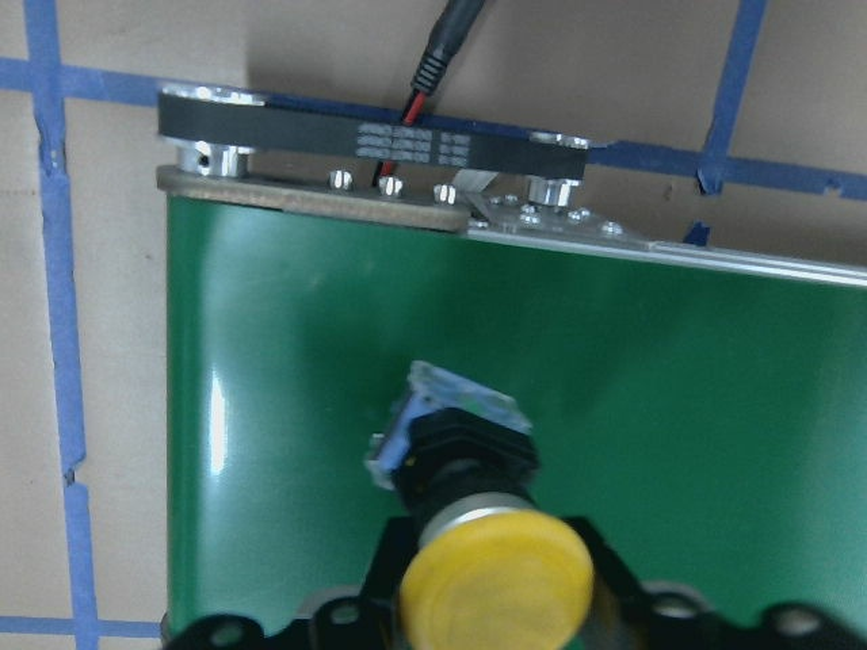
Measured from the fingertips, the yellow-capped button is 3.3 cm away.
